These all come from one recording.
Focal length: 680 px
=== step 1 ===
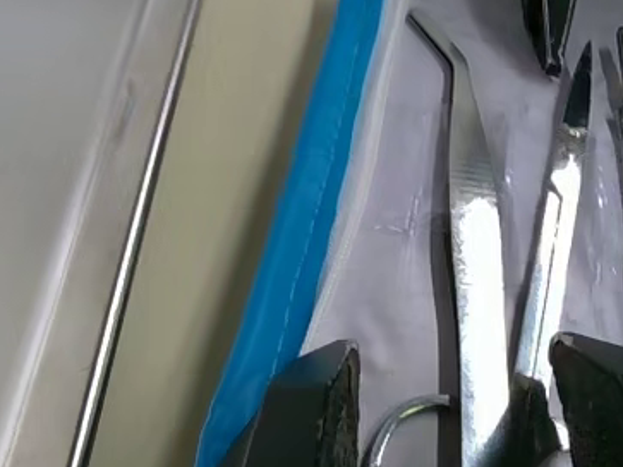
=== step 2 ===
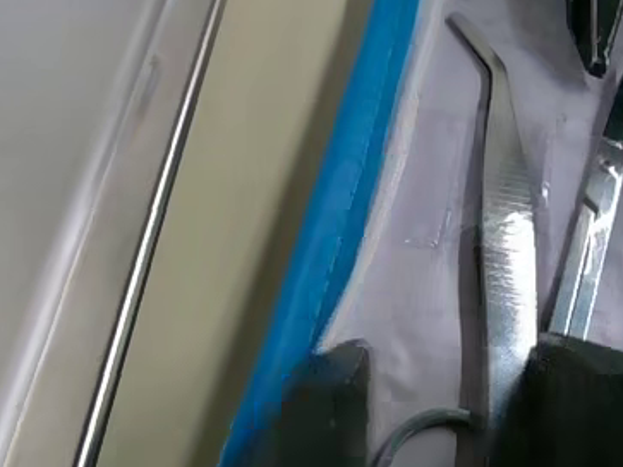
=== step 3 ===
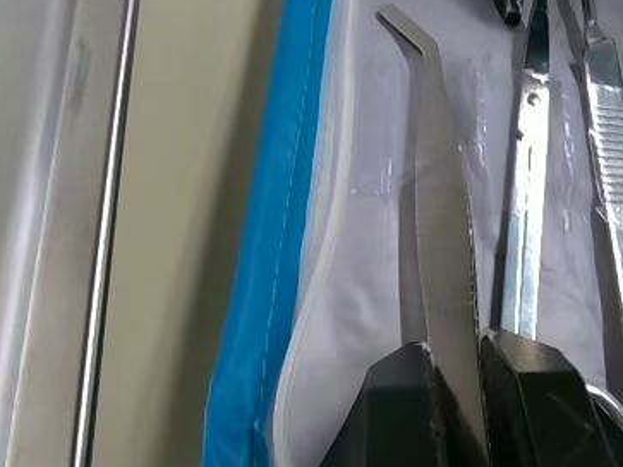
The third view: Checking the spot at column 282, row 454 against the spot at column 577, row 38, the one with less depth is the spot at column 282, row 454.
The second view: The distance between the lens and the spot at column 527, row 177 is 12.5 centimetres.
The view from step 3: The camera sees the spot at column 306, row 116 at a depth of 12.8 centimetres.
